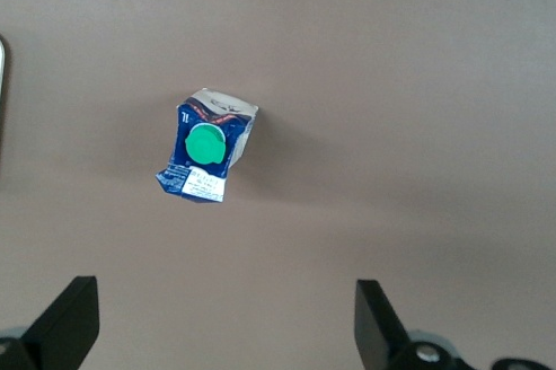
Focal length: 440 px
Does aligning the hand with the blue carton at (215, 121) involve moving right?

No.

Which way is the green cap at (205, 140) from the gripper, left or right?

left

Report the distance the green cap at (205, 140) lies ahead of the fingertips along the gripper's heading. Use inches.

7.9

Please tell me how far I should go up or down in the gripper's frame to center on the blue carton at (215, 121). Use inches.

up by 1.7

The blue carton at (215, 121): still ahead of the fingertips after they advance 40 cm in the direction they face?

No.

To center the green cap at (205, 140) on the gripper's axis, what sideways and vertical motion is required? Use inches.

left by 1.2 / up by 1.2

